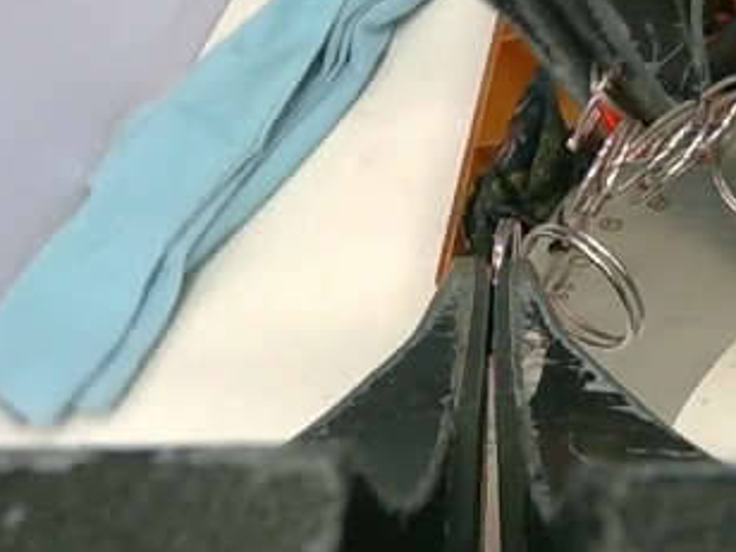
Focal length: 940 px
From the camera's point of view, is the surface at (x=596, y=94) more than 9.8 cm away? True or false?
True.
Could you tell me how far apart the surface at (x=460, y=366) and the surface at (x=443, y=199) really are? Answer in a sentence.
The surface at (x=443, y=199) lies at a distance from the surface at (x=460, y=366) of about 48.6 cm.
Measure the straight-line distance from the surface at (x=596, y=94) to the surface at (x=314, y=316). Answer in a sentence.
The Euclidean distance from the surface at (x=596, y=94) to the surface at (x=314, y=316) measures 42.7 cm.
